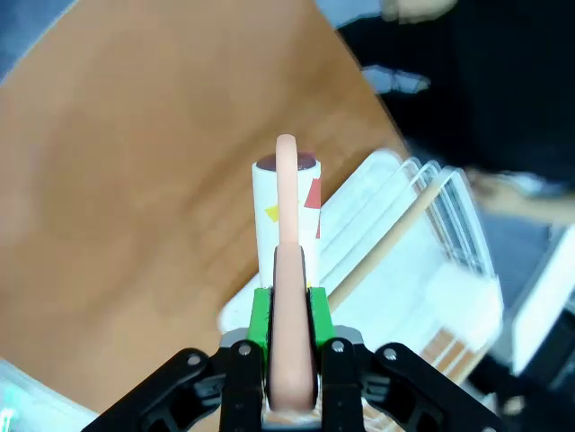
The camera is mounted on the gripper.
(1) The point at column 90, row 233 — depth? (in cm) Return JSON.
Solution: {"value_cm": 30.3}
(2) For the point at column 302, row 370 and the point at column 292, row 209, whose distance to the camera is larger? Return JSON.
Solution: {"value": "point at column 292, row 209"}
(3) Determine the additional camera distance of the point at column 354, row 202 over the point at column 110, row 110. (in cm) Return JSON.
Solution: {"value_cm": 15.4}
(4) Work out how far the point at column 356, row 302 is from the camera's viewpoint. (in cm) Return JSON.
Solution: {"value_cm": 49.4}
